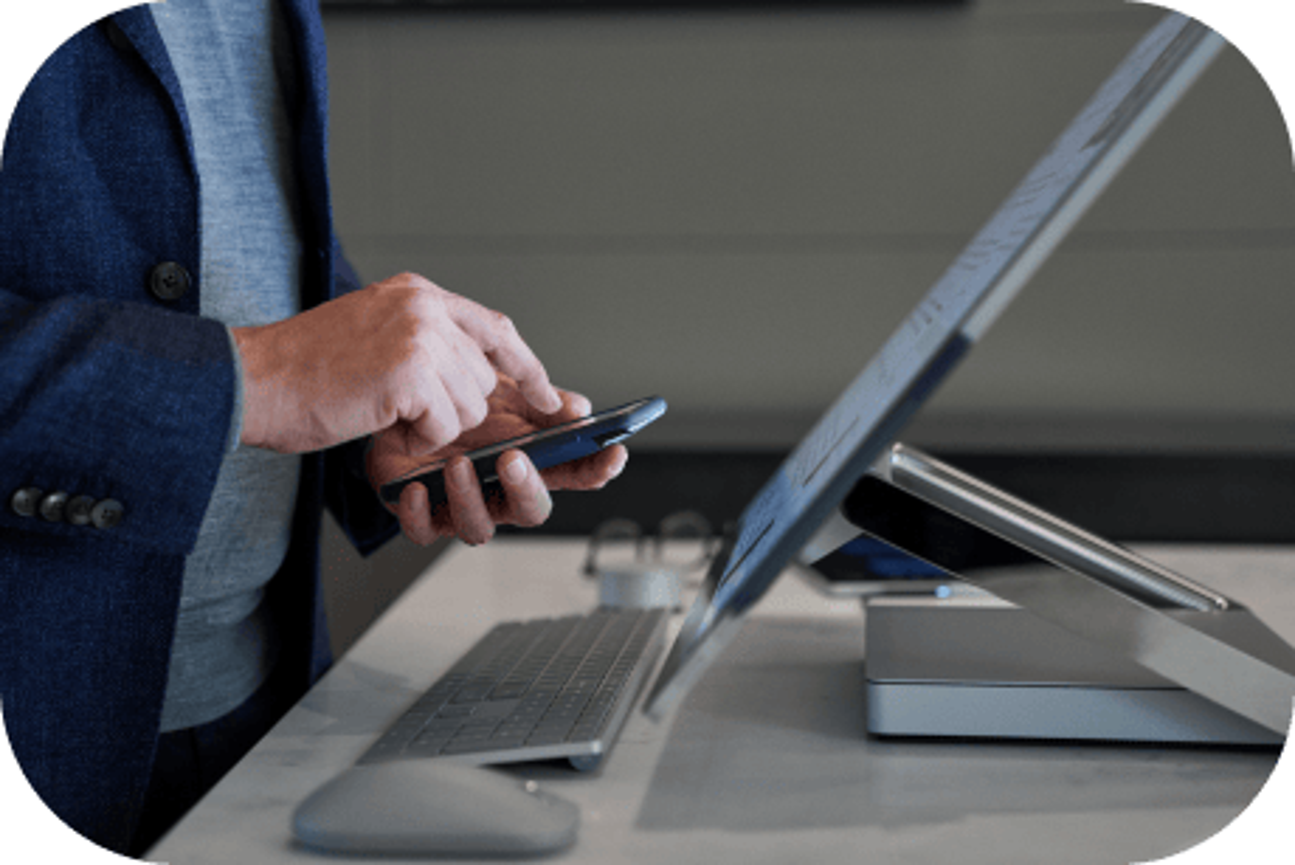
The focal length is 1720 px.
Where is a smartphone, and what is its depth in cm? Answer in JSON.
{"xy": [536, 449], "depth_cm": 95.5}
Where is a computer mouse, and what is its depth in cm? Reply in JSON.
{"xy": [434, 812], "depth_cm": 75.4}
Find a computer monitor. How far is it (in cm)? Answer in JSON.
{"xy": [933, 339], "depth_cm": 70.4}
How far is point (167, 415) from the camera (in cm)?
82.4
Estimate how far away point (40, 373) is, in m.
0.81
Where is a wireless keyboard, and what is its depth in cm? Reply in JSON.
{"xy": [533, 691], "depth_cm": 91.3}
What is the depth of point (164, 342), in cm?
82.9
